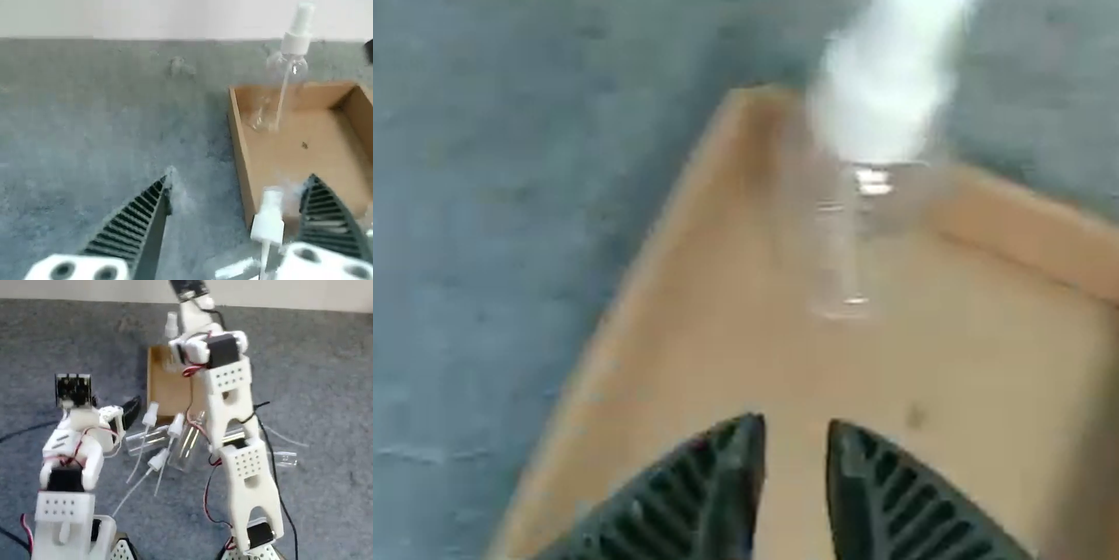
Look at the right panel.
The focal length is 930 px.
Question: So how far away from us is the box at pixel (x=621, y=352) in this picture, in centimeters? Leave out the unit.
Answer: 25.8

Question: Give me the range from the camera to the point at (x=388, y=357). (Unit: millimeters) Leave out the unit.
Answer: 285

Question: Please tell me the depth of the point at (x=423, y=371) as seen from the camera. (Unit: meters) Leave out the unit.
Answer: 0.283

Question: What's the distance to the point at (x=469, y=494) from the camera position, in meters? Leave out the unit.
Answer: 0.274

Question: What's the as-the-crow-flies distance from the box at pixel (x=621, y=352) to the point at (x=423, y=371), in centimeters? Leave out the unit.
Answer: 6.4

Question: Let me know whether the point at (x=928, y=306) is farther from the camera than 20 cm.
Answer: yes

